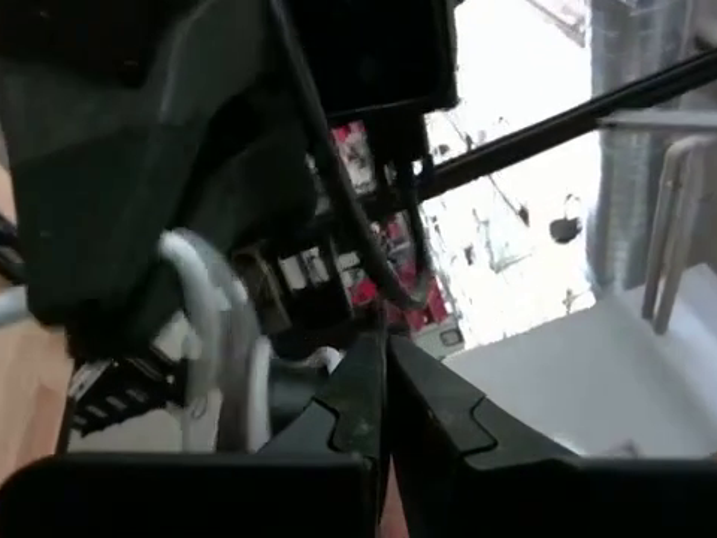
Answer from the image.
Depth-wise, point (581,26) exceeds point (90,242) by 314.8 centimeters.
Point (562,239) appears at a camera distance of 394.2 centimeters.
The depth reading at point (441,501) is 6.4 centimeters.
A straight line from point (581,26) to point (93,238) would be 381.7 centimeters long.
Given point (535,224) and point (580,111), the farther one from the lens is point (535,224).
